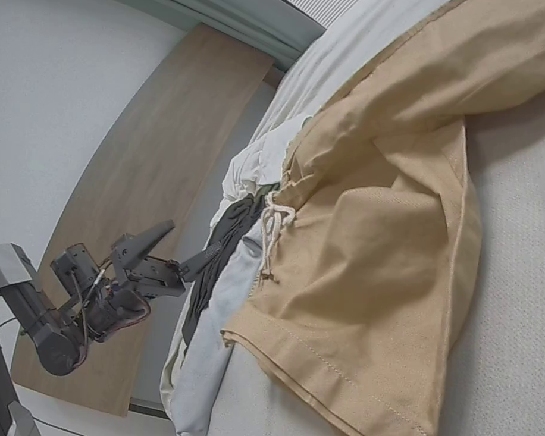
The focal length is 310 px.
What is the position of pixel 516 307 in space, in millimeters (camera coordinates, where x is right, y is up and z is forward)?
(101, -33, 98)

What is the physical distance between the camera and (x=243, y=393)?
1.078 ft

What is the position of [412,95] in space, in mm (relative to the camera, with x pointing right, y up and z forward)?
(84, 83, 187)

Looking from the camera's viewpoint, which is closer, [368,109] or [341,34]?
[368,109]

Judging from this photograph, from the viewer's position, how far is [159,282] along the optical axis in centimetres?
39.5

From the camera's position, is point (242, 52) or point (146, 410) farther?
point (242, 52)

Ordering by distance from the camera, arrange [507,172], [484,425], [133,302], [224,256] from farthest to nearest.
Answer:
[224,256], [133,302], [507,172], [484,425]

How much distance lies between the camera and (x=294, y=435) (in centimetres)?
20.3

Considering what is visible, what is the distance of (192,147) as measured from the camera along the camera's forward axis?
119.1 centimetres

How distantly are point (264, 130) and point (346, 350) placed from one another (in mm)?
986

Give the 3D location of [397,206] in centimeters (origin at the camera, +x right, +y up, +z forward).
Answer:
(6.6, 0.8, 16.0)

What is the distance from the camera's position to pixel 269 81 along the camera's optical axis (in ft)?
4.82

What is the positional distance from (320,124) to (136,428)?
1.08 metres

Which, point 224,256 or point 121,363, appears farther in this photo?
point 121,363

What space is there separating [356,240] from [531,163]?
0.10 m

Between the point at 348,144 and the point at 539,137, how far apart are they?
0.15 meters

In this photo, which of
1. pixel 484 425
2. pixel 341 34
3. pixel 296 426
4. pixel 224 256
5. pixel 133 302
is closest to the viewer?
pixel 484 425

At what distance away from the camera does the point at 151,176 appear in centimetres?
111.0

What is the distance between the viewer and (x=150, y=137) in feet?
3.78

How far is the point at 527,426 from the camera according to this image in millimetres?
68

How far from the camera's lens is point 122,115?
114.6 cm

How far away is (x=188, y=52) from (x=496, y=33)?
4.605ft

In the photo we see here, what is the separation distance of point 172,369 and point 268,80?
1.24 metres
